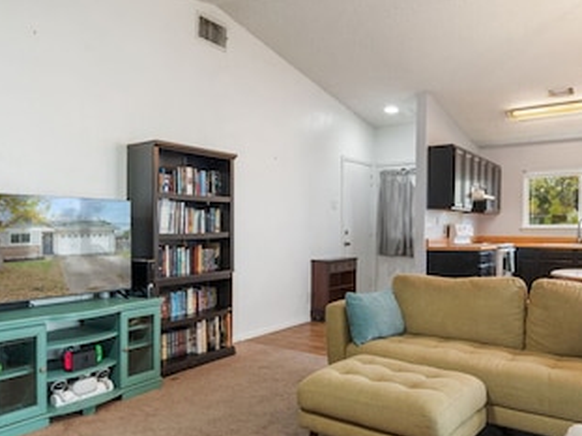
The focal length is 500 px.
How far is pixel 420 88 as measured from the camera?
18.0 feet

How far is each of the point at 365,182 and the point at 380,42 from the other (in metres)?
2.40

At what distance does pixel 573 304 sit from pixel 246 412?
197 centimetres

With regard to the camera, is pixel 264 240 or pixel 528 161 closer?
pixel 264 240

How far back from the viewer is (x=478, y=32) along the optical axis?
14.4ft

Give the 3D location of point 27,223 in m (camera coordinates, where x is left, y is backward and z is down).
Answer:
(1.61, -2.98, 0.03)

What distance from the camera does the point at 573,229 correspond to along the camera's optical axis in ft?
21.2

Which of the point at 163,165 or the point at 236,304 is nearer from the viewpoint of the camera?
the point at 163,165

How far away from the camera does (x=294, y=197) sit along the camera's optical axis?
542 cm

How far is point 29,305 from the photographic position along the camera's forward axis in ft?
10.1

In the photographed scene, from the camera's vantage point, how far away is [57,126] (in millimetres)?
3341

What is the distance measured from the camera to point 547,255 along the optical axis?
6142 mm

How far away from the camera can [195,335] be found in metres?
4.04

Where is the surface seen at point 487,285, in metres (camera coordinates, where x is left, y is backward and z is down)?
(-1.18, -3.06, 0.41)

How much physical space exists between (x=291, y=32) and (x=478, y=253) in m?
2.99

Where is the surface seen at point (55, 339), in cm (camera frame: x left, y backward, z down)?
(148, -309, 76)

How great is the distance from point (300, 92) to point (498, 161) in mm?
3223

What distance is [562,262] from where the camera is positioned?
6.03m

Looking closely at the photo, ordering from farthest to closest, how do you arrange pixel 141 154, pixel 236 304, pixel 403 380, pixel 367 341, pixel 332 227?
pixel 332 227 → pixel 236 304 → pixel 141 154 → pixel 367 341 → pixel 403 380

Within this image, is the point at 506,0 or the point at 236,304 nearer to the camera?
the point at 506,0

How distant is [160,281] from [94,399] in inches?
37.7

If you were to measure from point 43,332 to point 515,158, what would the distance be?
20.4 feet

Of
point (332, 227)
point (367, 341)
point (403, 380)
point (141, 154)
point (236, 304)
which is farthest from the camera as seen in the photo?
point (332, 227)
